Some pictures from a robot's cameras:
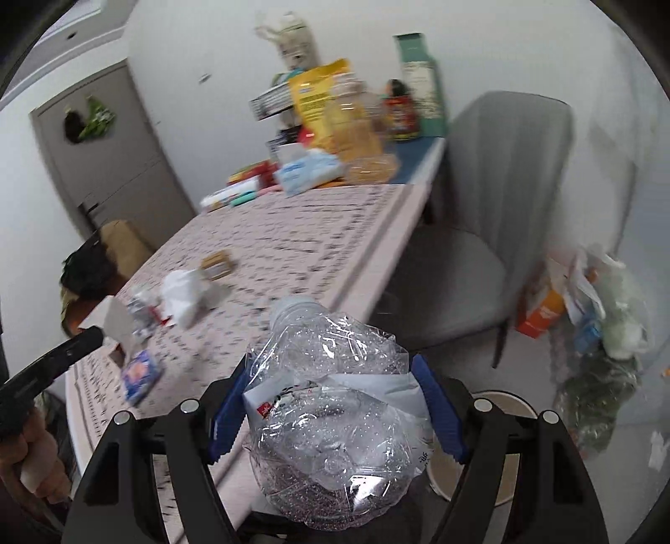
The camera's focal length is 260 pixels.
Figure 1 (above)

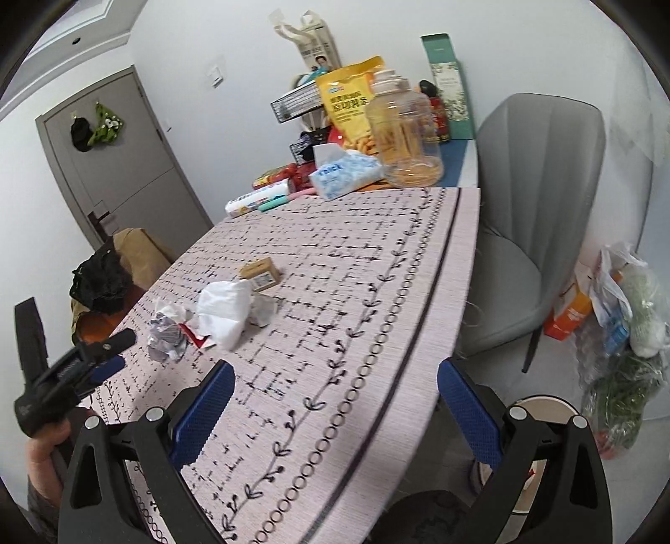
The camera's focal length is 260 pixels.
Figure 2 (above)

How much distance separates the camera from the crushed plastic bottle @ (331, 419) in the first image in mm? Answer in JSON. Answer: {"result_mm": 79}
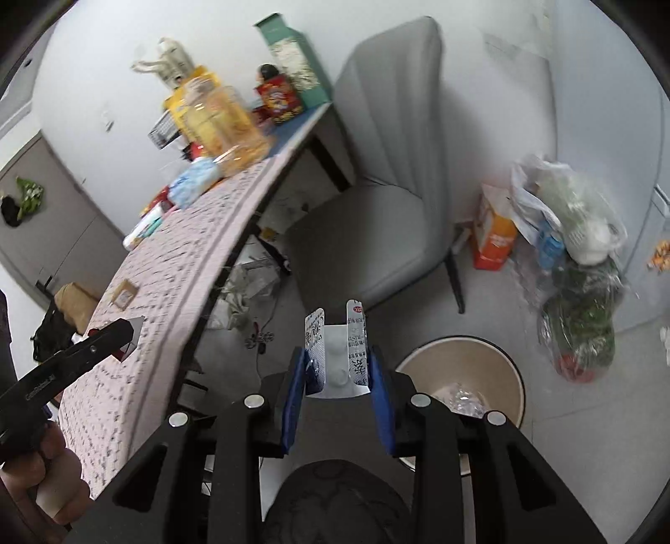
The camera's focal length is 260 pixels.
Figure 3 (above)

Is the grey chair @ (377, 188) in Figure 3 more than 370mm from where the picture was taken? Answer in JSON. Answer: {"result": true}
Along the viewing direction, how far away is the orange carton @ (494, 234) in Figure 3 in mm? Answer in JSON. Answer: {"result_mm": 730}
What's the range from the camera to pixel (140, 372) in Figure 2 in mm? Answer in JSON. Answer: {"result_mm": 303}
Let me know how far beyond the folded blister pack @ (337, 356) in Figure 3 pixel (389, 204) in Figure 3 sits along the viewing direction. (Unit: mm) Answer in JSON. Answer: {"result_mm": 562}
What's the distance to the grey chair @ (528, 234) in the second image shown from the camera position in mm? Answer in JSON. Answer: {"result_mm": 574}
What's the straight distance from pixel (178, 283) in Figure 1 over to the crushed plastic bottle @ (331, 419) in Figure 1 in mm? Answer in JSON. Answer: {"result_mm": 287}
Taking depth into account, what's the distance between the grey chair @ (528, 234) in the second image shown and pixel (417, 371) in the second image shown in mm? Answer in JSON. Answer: {"result_mm": 658}
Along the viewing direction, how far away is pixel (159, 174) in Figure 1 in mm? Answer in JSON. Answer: {"result_mm": 1490}
